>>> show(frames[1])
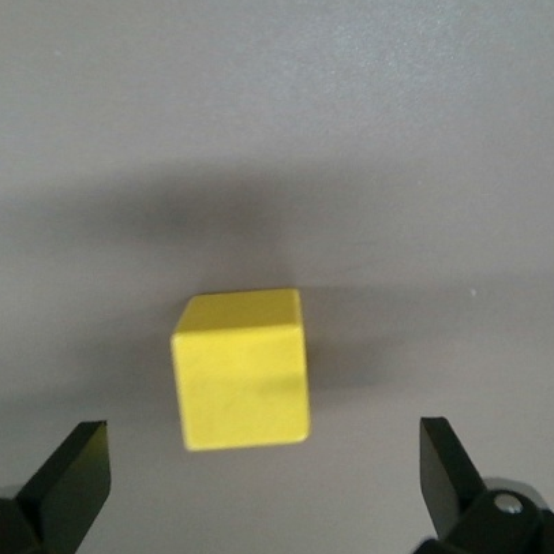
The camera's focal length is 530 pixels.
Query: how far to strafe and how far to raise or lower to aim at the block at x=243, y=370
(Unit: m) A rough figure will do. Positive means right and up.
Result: (-0.01, +0.00)
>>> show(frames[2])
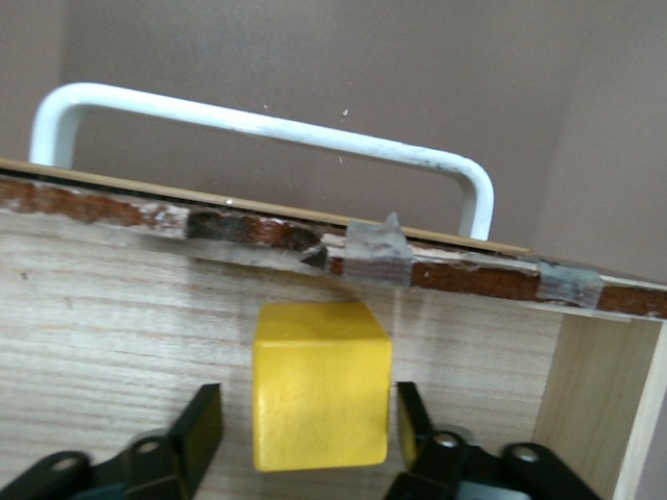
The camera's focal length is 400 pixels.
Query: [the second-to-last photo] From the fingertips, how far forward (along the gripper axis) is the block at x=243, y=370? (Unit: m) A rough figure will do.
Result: 0.04
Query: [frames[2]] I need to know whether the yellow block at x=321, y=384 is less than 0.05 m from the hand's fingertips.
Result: yes
